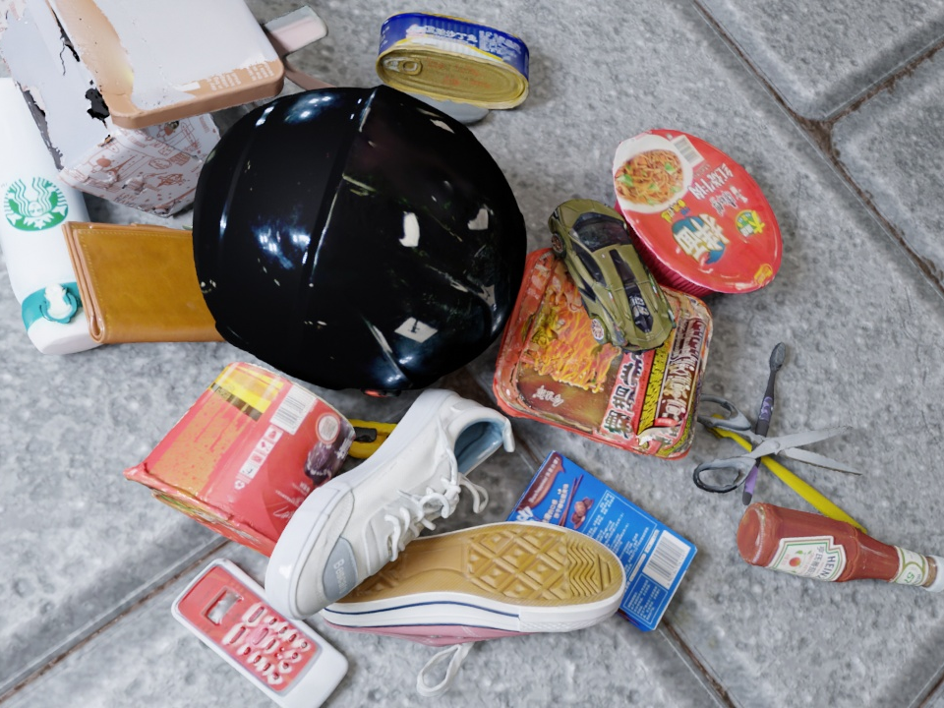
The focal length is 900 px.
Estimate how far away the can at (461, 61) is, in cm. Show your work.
Edges: (379, 45), (528, 74)
Physical size ≈ 14.8 cm
Size in pixels = √((528 − 379)² + (74 − 45)²) = 152 px
Distance from the camera = focal length × physical size / size in pixels = 900 × 14.8 / 152 = 87.6 cm
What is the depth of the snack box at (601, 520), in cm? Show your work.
Edges: (525, 490), (675, 593)
Physical size ≈ 15.8 cm
Size in pixels = √((675 − 525)² + (593 − 490)²) = 182 px
Distance from the camera = focal length × physical size / size in pixels = 900 × 15.8 / 182 = 78.1 cm
